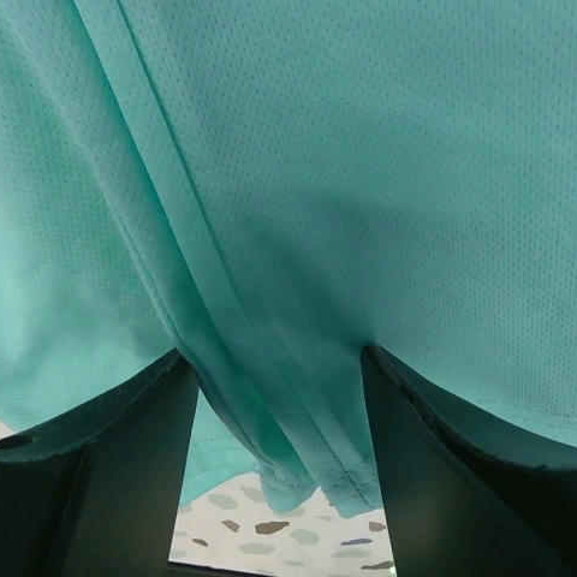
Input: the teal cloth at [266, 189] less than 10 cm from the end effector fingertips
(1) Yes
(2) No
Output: 1
